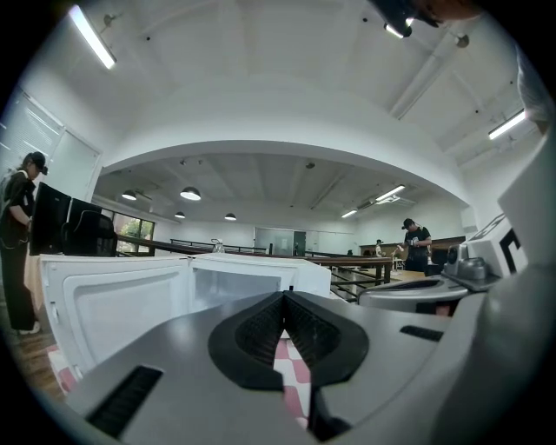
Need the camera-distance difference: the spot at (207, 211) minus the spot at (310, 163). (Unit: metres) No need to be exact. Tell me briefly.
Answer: 2.1 metres, approximately.
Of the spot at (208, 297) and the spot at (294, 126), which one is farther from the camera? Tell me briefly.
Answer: The spot at (294, 126), it's more distant.
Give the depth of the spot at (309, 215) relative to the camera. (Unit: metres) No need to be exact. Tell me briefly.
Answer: Its depth is about 5.0 metres.
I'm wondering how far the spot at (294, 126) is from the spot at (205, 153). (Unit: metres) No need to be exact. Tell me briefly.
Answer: Somewhere around 1.1 metres.
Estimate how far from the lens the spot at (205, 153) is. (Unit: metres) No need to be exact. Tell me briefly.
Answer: Close to 1.4 metres.
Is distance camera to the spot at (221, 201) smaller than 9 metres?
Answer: Yes
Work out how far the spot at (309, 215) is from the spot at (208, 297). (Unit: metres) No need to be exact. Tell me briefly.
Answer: ~4.8 metres
